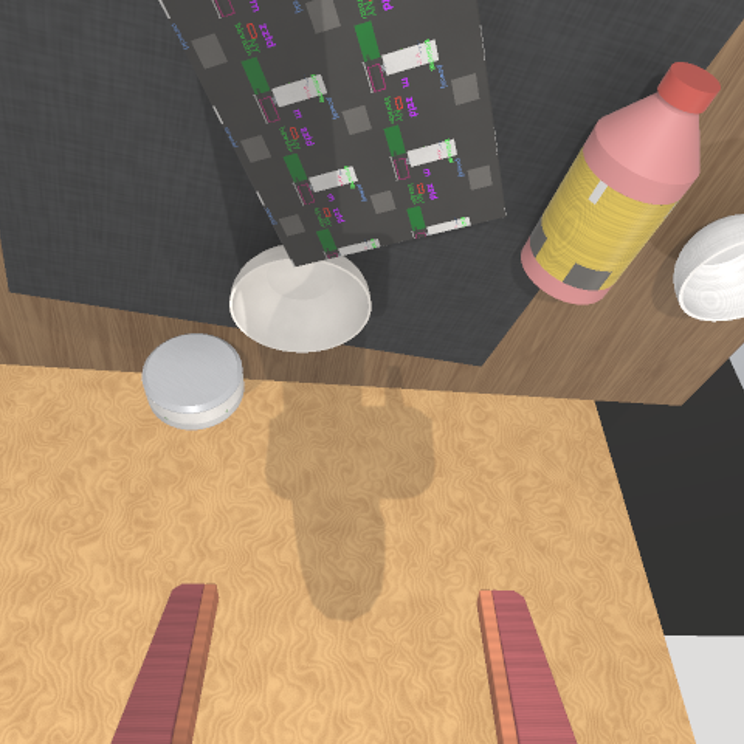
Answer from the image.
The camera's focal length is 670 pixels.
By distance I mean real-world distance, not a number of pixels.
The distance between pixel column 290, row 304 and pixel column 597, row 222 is 10 in.
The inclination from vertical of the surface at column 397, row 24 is 90 deg.
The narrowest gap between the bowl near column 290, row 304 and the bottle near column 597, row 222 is 5 in.
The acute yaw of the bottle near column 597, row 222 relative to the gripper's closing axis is 77 deg.
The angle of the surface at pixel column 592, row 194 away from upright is 35 deg.
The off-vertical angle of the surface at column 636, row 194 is 72 deg.
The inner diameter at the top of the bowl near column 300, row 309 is 4 in.
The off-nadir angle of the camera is 54 deg.
